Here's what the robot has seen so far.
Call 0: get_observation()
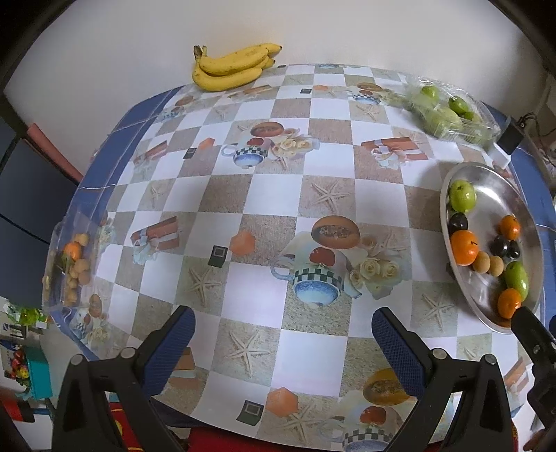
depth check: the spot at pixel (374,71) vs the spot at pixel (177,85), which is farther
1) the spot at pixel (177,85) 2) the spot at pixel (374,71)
1
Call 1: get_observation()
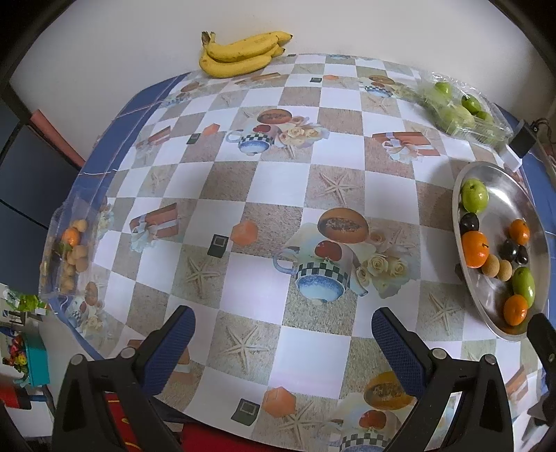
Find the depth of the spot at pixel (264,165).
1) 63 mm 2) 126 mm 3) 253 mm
3
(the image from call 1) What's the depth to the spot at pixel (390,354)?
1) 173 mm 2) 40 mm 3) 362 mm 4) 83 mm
4
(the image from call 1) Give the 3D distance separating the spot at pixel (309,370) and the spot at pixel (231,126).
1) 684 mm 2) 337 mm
2
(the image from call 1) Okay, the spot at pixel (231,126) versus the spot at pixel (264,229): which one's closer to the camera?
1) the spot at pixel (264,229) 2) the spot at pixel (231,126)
1
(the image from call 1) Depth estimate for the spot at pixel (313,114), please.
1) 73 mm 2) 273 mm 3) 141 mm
2
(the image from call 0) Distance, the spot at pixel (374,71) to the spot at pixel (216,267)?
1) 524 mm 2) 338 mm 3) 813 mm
1
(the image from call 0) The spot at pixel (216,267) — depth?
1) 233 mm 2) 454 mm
1
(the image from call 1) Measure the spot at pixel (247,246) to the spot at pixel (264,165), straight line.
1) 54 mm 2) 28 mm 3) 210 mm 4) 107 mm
4
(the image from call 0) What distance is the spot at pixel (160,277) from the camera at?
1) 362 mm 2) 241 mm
2
